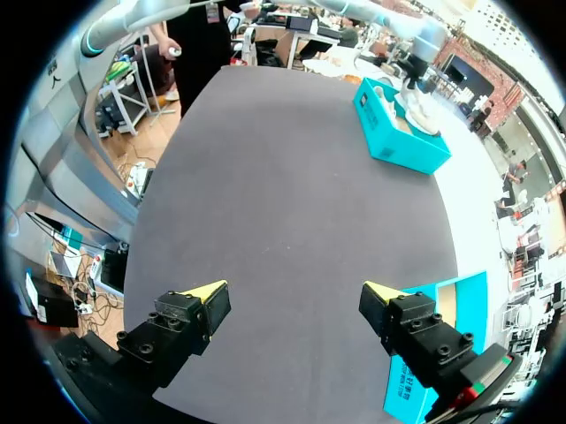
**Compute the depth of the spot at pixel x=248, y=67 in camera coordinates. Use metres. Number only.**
0.692

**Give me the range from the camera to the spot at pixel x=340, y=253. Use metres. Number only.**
0.402

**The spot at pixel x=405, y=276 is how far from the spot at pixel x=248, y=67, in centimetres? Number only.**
109.1

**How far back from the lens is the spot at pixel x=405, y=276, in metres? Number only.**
0.408

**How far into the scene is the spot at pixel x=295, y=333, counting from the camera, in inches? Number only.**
12.6

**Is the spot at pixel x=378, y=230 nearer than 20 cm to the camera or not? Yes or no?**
No

